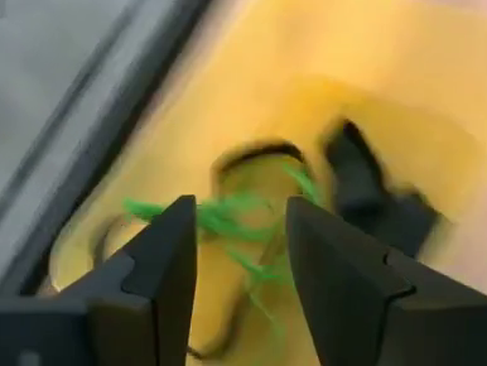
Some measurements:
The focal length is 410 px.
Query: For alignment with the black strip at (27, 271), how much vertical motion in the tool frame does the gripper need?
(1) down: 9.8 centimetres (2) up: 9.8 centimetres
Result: 1
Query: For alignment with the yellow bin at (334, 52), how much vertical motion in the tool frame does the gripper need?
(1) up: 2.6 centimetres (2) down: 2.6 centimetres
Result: 1
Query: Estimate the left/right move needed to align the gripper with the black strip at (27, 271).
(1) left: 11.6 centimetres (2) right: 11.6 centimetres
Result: 1
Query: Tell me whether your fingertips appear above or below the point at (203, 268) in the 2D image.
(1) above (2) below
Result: 1
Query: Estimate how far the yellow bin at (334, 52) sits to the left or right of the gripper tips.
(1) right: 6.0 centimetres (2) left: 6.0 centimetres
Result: 1
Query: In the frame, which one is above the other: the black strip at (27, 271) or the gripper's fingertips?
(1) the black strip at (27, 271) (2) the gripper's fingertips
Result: 2
